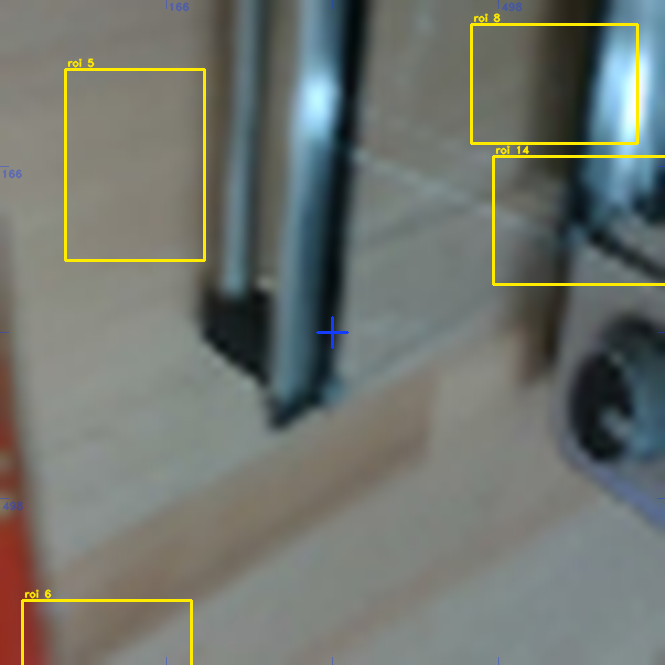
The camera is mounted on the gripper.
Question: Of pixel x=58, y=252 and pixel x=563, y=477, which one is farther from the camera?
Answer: Farther: pixel x=563, y=477

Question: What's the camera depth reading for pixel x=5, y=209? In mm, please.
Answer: The camera is 341 mm from pixel x=5, y=209.

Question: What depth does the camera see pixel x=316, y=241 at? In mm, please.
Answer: Depth: 383 mm.

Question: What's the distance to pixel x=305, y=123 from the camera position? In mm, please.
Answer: The depth is 370 mm.

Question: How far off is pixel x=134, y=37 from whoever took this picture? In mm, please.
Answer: Approximately 360 mm.

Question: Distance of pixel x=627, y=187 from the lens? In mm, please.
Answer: Depth: 521 mm.

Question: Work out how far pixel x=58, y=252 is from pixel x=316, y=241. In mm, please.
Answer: Close to 74 mm.

